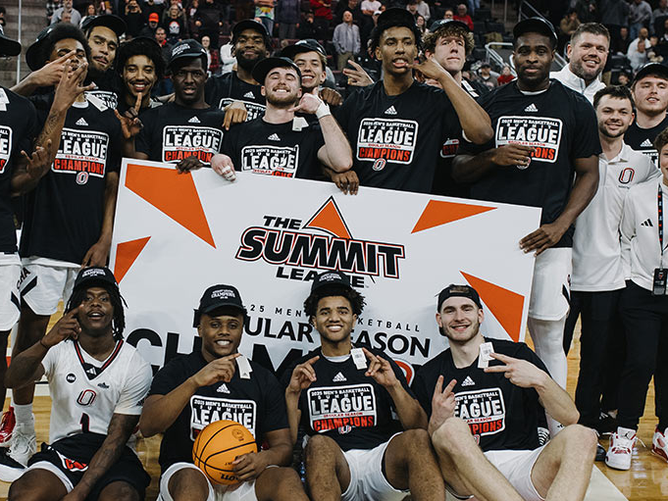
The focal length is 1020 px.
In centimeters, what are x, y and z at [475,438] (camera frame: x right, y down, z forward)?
(64, 86, 476)

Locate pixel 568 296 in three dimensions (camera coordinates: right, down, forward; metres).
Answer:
(1.26, 0.25, 5.61)

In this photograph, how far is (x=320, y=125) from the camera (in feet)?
18.1

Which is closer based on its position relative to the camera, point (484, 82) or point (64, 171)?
point (64, 171)

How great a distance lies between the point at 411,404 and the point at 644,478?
5.59 ft

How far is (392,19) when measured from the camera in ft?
17.6

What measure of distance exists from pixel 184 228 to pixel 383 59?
4.66 ft

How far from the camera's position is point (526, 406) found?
4945 millimetres

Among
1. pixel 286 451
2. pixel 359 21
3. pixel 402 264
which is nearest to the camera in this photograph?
pixel 286 451

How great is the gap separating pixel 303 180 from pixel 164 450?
1.67 metres

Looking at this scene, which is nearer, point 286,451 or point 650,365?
point 286,451

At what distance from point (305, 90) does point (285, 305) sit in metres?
1.20

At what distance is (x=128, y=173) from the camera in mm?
5581

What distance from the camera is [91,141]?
17.6 feet

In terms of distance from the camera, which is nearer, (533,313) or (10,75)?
(533,313)

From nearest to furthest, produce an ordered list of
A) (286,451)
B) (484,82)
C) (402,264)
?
(286,451), (402,264), (484,82)

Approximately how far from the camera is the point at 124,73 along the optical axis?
570 centimetres

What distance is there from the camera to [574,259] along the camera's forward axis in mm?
5878

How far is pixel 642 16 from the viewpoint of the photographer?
22.4 m

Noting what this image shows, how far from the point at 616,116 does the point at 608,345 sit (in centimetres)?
132

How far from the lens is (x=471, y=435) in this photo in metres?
4.47

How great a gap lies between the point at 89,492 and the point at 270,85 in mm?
2302

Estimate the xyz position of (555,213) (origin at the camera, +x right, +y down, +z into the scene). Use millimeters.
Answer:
(1173, -199, 5530)
